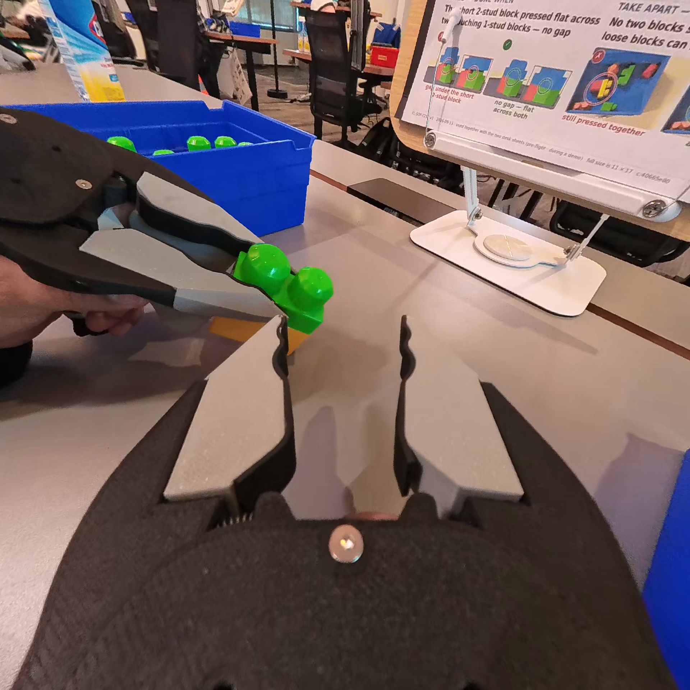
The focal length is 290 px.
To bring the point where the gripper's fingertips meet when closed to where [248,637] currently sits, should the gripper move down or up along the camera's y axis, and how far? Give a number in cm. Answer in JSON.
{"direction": "down", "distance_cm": 5.5}

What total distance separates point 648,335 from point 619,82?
0.774ft

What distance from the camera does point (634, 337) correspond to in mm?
298

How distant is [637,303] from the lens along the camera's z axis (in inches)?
13.47

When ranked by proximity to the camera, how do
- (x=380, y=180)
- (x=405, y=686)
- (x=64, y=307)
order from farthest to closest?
(x=380, y=180)
(x=64, y=307)
(x=405, y=686)

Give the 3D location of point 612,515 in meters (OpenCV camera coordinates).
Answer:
(0.165, 0.105, 0.178)

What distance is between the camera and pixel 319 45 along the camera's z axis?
2.29 meters

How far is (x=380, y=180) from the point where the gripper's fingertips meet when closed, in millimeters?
504

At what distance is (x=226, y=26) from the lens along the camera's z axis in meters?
3.32

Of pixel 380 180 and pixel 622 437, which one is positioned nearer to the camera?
pixel 622 437

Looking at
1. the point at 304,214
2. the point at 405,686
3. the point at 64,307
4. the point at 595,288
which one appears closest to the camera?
the point at 405,686

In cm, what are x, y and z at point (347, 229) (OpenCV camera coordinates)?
(0.3, -16.1, 40.4)

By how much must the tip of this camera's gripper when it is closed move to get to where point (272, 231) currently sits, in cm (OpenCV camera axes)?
(-9.3, -13.3, 22.2)

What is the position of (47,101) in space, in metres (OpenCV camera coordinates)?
(-0.738, -0.603, 0.718)

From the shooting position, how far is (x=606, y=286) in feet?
1.19

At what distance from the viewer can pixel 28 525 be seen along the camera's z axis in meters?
0.15

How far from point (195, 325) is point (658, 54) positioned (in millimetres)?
354

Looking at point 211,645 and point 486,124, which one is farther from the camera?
point 486,124

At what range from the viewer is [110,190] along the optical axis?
15.2 cm

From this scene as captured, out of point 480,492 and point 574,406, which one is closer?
point 480,492

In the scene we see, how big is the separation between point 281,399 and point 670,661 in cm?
18.6

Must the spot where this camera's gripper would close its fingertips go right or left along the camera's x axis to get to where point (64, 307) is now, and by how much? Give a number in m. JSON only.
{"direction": "left", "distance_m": 0.145}

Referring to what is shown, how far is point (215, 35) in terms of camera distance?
3189 mm

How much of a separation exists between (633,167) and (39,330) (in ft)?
1.41

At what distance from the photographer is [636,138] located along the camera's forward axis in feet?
0.69

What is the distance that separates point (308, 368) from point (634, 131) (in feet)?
0.97
